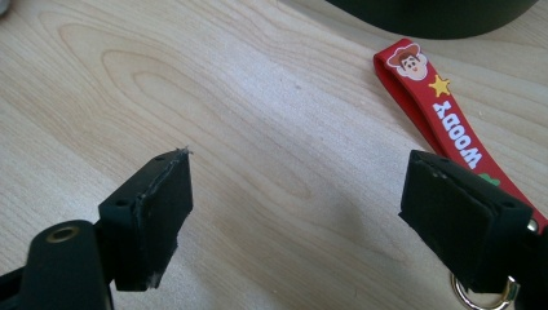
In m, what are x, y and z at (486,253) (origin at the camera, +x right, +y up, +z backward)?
(0.050, -0.023, -0.065)

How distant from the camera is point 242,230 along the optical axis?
119 mm

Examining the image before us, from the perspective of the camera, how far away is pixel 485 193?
6.7 centimetres

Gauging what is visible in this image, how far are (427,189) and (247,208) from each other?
7.0 cm

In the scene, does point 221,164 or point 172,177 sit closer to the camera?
point 172,177

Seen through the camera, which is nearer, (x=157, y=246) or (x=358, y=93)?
(x=157, y=246)

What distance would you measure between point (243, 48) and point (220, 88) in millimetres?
25

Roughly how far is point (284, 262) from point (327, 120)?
67mm

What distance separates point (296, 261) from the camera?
11.6cm

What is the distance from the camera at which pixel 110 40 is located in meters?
0.14

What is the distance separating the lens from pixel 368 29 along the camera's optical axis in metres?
0.15

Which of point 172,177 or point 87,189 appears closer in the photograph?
point 172,177

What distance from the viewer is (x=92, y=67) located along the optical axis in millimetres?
140

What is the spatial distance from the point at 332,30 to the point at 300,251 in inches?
4.39

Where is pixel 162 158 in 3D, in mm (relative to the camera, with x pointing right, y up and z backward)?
(-35, -1, -88)

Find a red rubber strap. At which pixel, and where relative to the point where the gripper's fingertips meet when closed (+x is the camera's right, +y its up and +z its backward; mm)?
(446,116), offset (67, 23, -11)

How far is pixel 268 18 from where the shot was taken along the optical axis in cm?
14.8

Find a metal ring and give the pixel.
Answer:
(482, 299)

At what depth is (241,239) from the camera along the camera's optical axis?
0.12m
